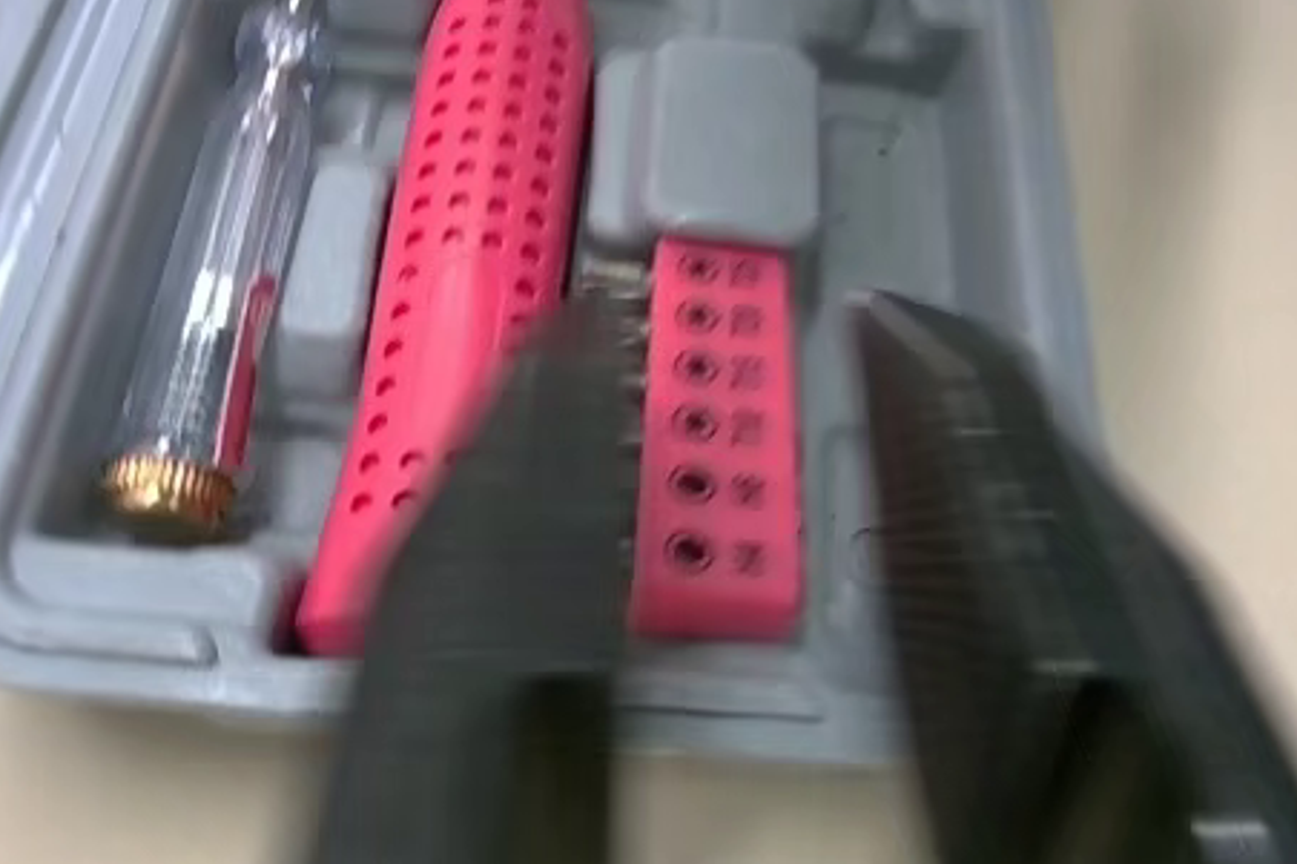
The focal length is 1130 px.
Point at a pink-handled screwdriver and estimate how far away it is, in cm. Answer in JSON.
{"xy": [486, 193], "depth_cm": 12.9}
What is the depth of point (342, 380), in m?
0.127
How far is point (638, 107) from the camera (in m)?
0.141
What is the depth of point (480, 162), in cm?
13.1
